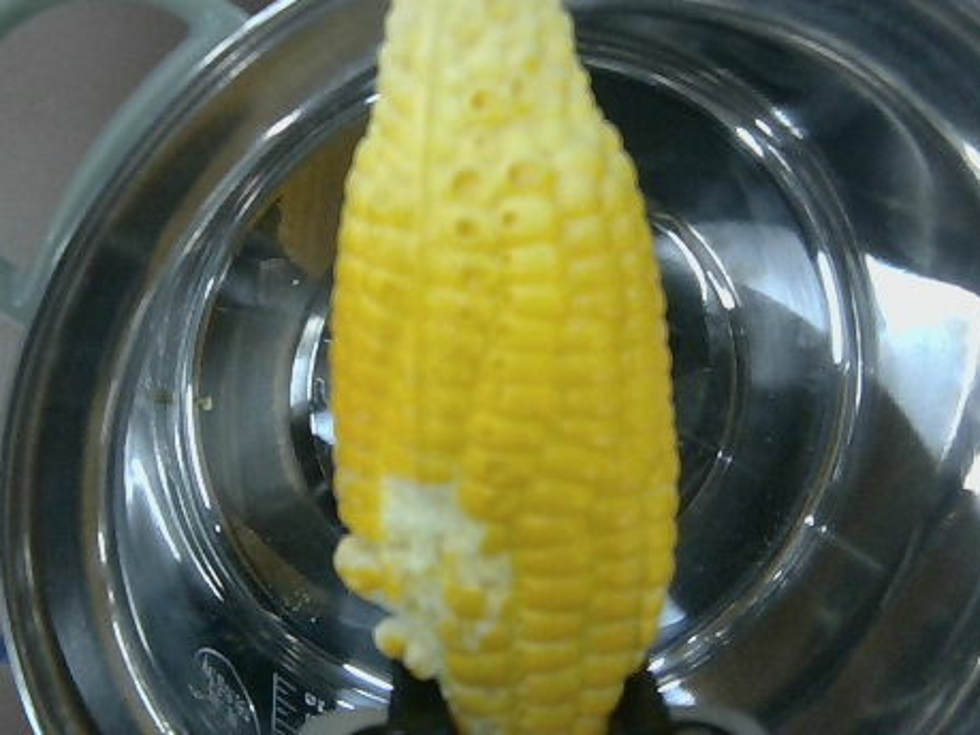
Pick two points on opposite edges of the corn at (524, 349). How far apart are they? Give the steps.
True span ≈ 4.5 cm
Opposite edges: (332, 355), (665, 346)
Apparent span = √((665 − 332)² + (355 − 346)²) = 333 px
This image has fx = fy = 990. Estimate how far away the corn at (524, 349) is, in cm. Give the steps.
Depth = focal length × true span ÷ apparent span = 990 × 4.5 ÷ 333 = 13.4 cm
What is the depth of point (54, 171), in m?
0.296
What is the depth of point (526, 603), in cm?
13.2
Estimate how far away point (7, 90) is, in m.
0.290
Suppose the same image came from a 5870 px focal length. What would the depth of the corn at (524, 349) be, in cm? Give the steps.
Depth = focal length × true span ÷ apparent span = 5870 × 4.5 ÷ 333 = 79.3 cm
